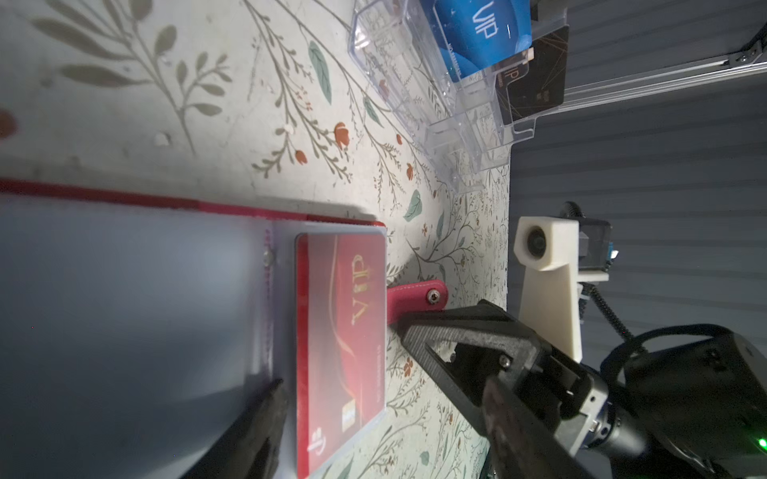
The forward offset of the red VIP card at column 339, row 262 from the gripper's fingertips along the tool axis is 0.031 m.
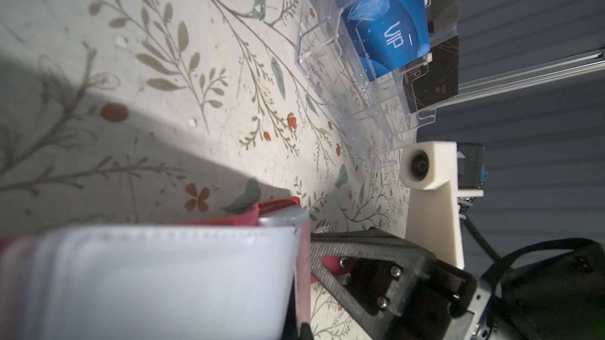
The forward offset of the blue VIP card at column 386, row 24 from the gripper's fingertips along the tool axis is 0.157 m.
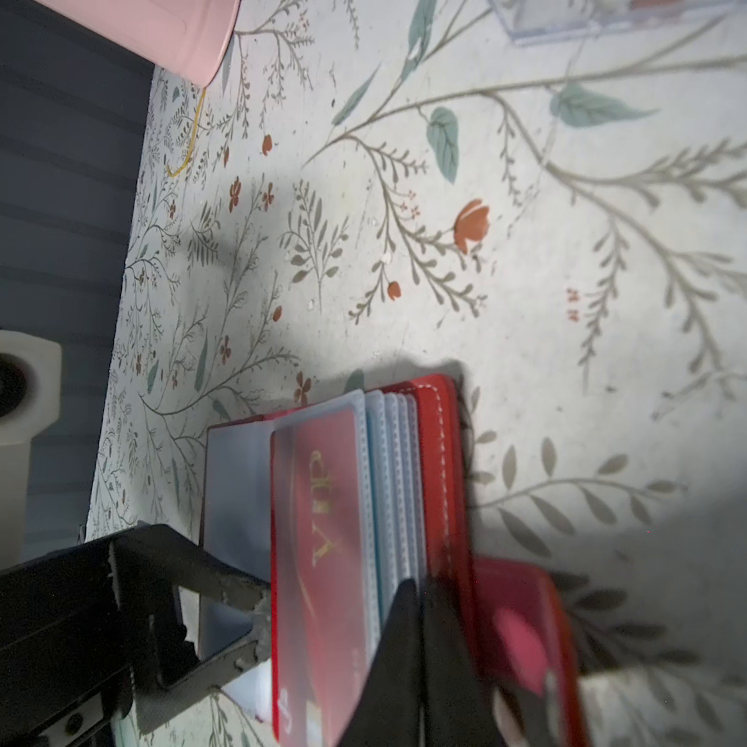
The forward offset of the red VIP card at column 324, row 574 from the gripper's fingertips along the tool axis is 0.007 m.
